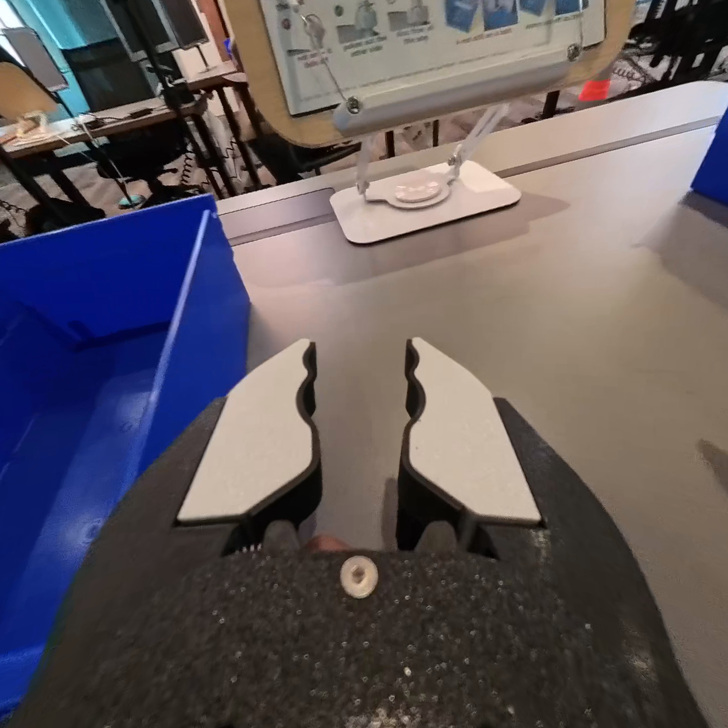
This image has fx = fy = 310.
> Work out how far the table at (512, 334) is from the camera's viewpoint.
About 24.5 centimetres.
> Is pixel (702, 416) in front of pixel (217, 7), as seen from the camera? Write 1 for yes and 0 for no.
1
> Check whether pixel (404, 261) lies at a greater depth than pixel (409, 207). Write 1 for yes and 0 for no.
0
